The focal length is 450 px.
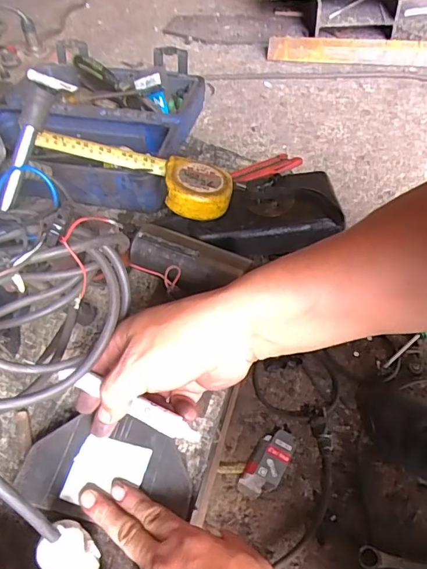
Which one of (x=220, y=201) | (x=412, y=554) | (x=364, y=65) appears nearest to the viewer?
(x=220, y=201)

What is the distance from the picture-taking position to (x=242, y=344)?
31.1 cm

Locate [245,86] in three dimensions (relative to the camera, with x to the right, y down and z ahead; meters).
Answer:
(0.092, -0.562, 1.278)

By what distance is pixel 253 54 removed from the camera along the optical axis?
136.1cm

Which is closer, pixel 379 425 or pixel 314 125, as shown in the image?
pixel 379 425

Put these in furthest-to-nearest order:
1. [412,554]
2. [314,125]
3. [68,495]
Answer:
1. [314,125]
2. [412,554]
3. [68,495]

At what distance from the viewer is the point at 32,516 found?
292 millimetres

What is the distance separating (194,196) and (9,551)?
35.8 cm

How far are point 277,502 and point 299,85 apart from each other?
3.553 feet

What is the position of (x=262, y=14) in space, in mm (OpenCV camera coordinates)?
(163, -907, 1515)

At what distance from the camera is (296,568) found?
1.943ft

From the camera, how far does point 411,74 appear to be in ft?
4.08

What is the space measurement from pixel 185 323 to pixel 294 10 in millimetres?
1487

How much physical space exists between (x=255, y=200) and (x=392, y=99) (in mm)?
909

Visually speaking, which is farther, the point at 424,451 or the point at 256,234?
the point at 424,451

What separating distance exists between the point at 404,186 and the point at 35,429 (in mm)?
909

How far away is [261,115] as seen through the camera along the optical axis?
3.975 ft

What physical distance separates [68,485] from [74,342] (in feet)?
0.49

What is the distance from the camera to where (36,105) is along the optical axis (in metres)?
0.34

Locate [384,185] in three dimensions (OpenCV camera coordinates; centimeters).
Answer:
(38.3, -22.1, 100.8)

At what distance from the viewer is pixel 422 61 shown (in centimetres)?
126.1

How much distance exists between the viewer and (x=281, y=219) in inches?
19.59

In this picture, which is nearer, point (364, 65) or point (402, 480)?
point (402, 480)
